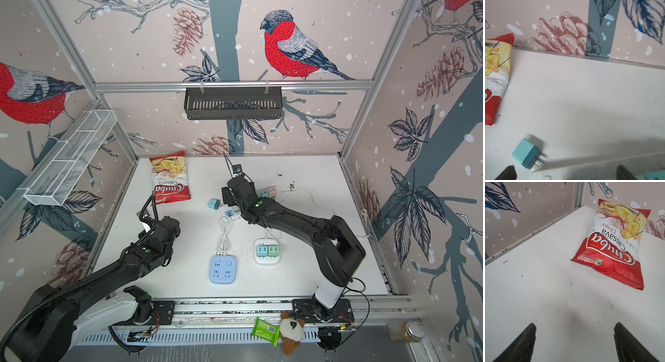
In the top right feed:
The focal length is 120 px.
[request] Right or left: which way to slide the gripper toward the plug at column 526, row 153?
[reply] left
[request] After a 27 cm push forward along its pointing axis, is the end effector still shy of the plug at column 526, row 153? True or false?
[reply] false
